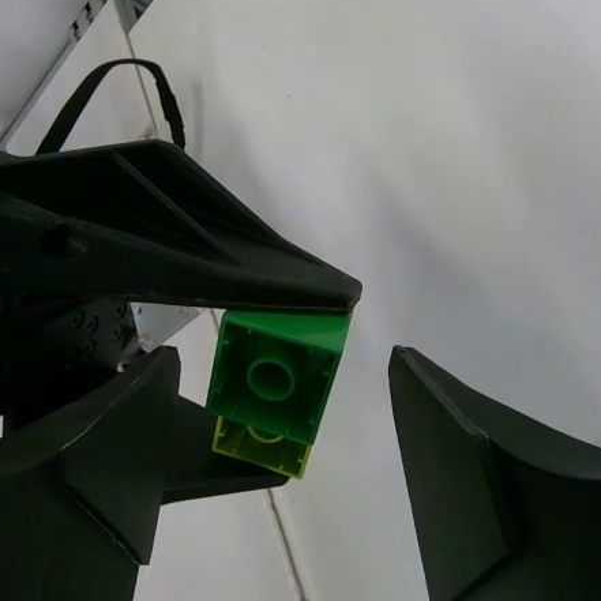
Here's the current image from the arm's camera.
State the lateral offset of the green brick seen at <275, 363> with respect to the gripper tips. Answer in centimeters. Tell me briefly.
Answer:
0.2 cm left, more or less.
